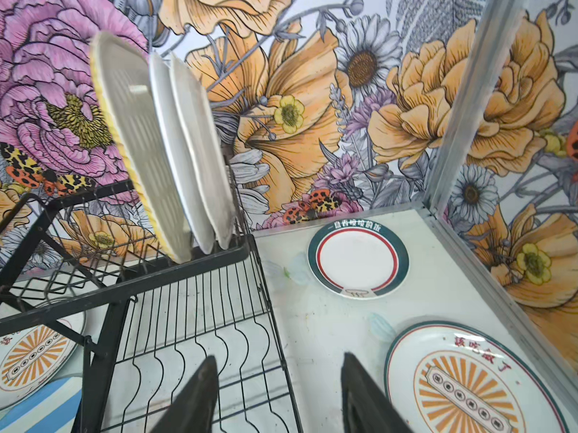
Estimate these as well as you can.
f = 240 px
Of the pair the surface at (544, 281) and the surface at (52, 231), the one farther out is the surface at (52, 231).
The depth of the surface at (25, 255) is 27.9cm.
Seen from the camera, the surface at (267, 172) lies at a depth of 54.3cm.
